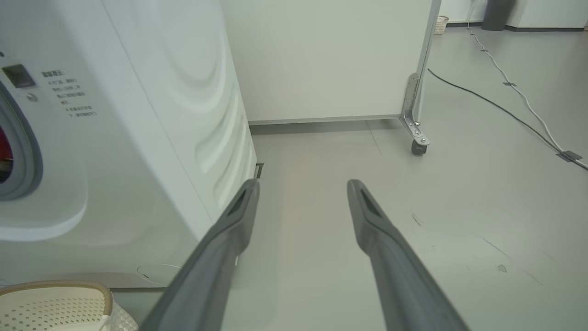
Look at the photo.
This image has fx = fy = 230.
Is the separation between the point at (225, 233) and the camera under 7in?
Yes
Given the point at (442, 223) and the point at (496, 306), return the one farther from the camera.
The point at (442, 223)
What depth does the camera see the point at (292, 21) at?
26.2in
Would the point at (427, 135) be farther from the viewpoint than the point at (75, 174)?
Yes
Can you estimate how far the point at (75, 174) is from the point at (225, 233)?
12.7in
